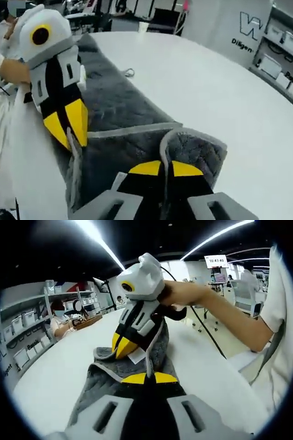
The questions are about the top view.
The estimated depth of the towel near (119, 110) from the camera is 19.5 cm.
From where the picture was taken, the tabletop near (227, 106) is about 26.9 cm away.
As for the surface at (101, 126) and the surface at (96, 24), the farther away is the surface at (96, 24).
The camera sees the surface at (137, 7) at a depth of 389.8 cm.
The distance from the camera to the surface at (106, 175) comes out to 12.0 cm.
